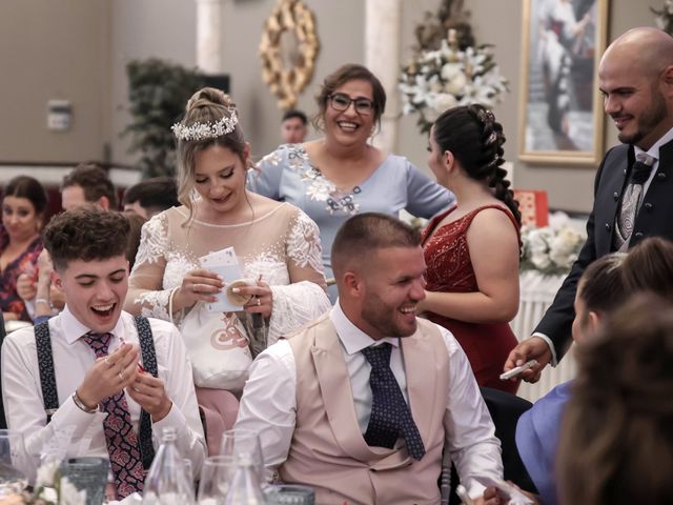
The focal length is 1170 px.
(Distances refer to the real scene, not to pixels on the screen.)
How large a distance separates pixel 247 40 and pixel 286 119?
2.91 metres

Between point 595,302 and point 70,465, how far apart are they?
104 centimetres

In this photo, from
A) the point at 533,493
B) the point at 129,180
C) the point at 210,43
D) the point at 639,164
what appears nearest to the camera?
the point at 533,493

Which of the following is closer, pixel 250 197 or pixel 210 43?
pixel 250 197

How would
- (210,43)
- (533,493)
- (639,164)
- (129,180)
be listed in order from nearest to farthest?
1. (533,493)
2. (639,164)
3. (210,43)
4. (129,180)

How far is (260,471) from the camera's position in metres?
1.99

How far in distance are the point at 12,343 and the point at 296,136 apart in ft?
20.0

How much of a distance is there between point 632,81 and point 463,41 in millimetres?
4912

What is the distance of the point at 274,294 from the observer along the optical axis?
3.34 metres

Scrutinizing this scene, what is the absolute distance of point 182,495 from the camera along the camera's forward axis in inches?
78.5

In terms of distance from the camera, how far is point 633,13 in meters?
6.52

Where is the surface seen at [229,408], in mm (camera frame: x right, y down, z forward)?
(-295, 432, 3234)

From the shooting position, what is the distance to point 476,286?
3553 mm

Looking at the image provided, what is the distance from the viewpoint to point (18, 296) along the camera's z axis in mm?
5703

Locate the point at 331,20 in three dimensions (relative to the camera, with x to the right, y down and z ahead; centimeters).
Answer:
(-4, -198, 999)

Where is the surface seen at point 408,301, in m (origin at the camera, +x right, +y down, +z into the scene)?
(0.17, 0.12, 2.76)

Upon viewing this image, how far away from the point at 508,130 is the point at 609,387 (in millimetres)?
6639

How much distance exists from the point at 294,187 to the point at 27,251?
7.47 ft

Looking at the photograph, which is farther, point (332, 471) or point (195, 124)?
point (195, 124)

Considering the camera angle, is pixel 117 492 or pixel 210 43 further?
pixel 210 43

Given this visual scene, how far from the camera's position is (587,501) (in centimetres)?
107

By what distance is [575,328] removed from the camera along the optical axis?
2.39 m

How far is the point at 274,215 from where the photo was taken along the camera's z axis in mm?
3500
